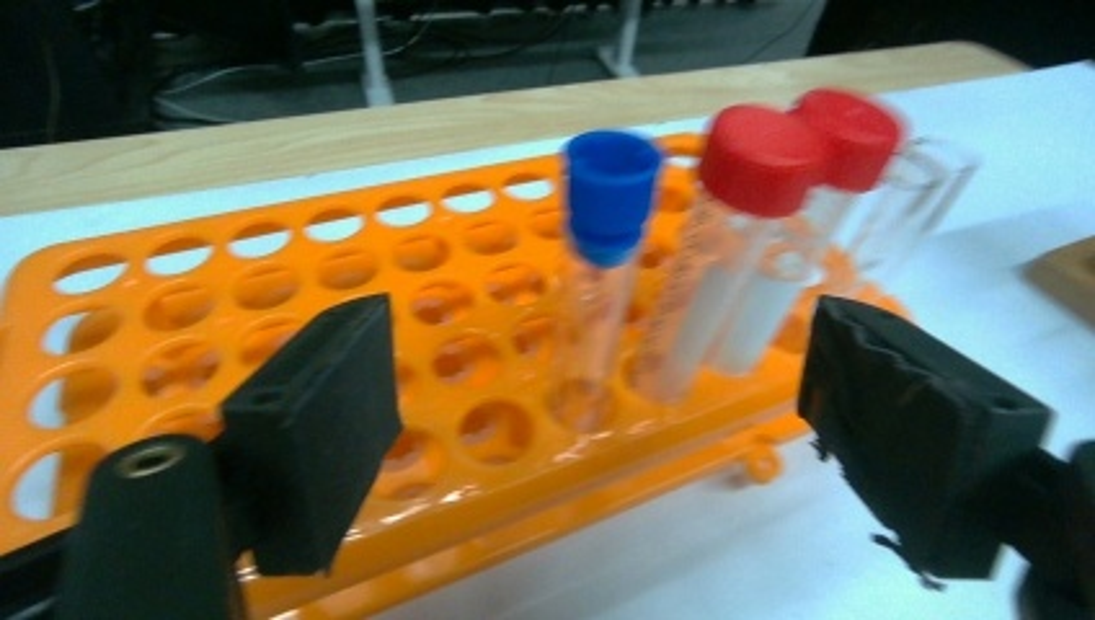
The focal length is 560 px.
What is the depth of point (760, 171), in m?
0.09
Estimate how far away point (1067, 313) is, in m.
0.25
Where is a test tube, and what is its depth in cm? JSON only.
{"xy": [763, 161], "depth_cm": 9.0}
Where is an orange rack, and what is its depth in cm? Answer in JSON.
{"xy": [151, 311], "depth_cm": 15.3}
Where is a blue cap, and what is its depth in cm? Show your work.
Location: (613, 161)
Edge pixels: (589, 261), (619, 133)
Size in pixels = sqrt((619 - 589)^2 + (261 - 133)^2) = 131 px
Physical size: about 2.2 cm
Distance = focal length * physical size / size in pixels = 560 * 2.2 / 131 = 9.4 cm
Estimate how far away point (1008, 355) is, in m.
0.23
